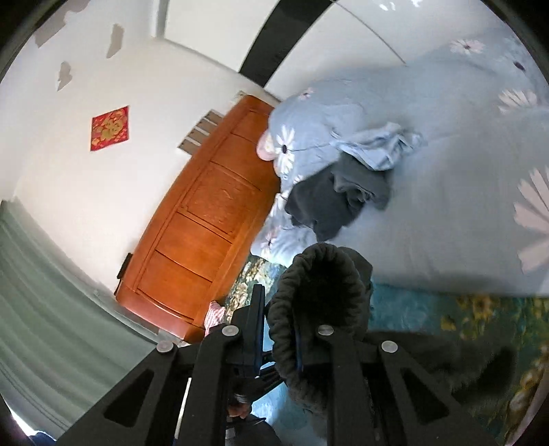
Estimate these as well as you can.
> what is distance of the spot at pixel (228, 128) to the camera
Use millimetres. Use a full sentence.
Relative to the camera, the spot at pixel (228, 128) sits at a depth of 1296 mm.
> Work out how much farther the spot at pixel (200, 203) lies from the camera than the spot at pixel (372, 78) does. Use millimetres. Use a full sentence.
The camera's distance to the spot at pixel (200, 203) is greater than its distance to the spot at pixel (372, 78) by 424 mm.
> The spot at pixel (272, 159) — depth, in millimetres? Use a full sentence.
By my estimate, the spot at pixel (272, 159) is 1304 mm from the camera.
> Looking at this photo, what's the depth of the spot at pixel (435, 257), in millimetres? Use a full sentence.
The distance from the camera to the spot at pixel (435, 257) is 275 mm.
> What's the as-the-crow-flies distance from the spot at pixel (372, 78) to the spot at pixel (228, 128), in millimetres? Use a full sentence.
distance from the spot at pixel (372, 78) to the spot at pixel (228, 128) is roughly 977 mm
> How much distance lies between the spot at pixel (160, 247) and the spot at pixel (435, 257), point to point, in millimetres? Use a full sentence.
The spot at pixel (160, 247) and the spot at pixel (435, 257) sit about 1216 mm from each other.
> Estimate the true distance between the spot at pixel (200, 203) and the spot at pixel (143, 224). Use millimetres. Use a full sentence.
The segment joining the spot at pixel (200, 203) and the spot at pixel (143, 224) has a length of 413 mm.
